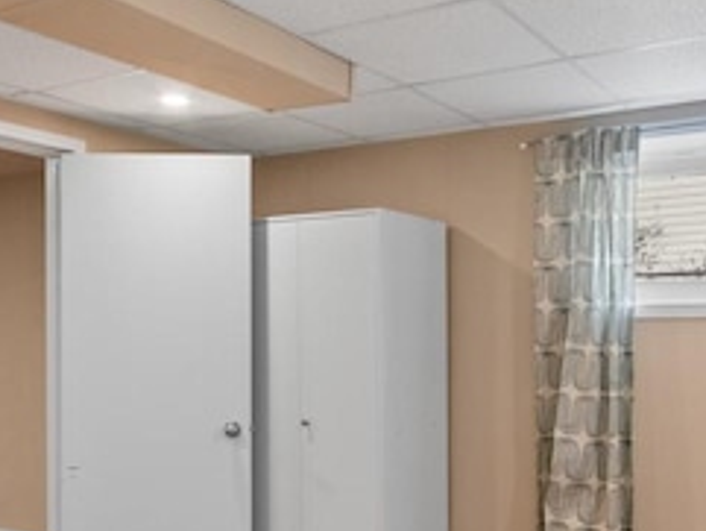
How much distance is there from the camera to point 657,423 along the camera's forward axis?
3698 mm

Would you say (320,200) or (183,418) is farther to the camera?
(320,200)

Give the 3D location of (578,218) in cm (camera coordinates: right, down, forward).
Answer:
(102, -20, 390)

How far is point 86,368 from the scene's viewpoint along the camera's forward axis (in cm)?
396

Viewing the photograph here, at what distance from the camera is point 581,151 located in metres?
3.94

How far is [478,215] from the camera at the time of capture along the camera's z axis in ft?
14.0

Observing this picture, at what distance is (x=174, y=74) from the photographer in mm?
3118

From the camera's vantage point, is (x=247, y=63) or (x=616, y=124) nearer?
(x=247, y=63)

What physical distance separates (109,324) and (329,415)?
1036 mm

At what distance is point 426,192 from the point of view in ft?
14.5

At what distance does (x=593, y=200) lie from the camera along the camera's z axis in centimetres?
388

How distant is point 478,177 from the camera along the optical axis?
4288mm

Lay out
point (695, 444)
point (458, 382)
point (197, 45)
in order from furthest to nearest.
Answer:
1. point (458, 382)
2. point (695, 444)
3. point (197, 45)

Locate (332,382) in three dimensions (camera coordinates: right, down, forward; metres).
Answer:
(-0.08, 0.53, 3.93)

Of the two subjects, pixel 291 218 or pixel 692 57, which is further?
pixel 291 218

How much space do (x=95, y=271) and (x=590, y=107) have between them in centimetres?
228

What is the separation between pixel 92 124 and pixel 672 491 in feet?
10.2

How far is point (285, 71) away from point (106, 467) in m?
1.95

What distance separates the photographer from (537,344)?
3.99 meters

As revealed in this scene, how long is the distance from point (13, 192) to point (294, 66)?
12.0 feet

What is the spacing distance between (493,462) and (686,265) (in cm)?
129

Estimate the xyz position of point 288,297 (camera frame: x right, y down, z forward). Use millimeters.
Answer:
(-280, 158, 4101)

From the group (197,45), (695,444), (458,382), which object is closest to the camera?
(197,45)
